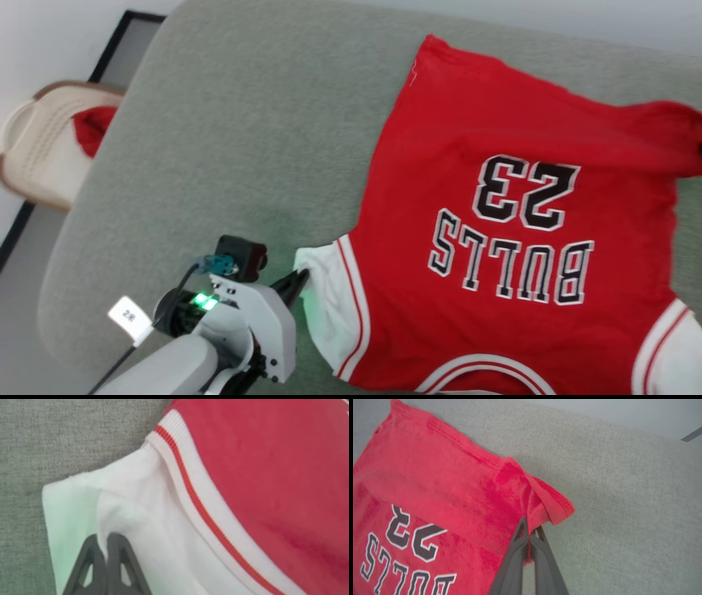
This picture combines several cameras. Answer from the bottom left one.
Q1. Depth to the white sleeve at (166, 526), please. In millimeters, please. Leave out the unit.
A1. 124

Q2. What's the depth of the spot at (42, 487) in this frame? In millimeters, please. Leave out the unit.
A2. 120

Q3. In terms of distance from the camera, by what margin does the spot at (314, 406) exceed the spot at (242, 568)? In millimeters, please. Leave out the unit.
A3. 33

Q4. Estimate the distance that separates the white sleeve at (166, 526) and the spot at (49, 492). In millimeters, please. Leave out the unit.
A4. 46

